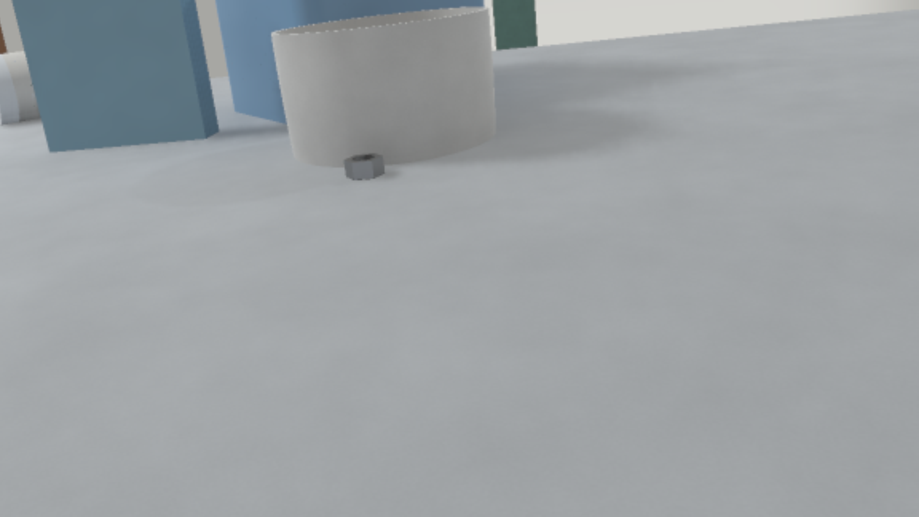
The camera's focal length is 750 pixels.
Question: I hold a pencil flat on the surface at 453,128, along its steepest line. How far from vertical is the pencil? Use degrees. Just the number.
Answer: 3

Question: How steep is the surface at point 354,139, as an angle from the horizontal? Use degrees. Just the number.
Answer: 87

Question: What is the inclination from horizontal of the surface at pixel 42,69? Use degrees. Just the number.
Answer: 90

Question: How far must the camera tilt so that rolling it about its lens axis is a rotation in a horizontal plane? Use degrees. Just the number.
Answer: 69

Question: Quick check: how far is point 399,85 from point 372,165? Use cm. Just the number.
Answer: 4

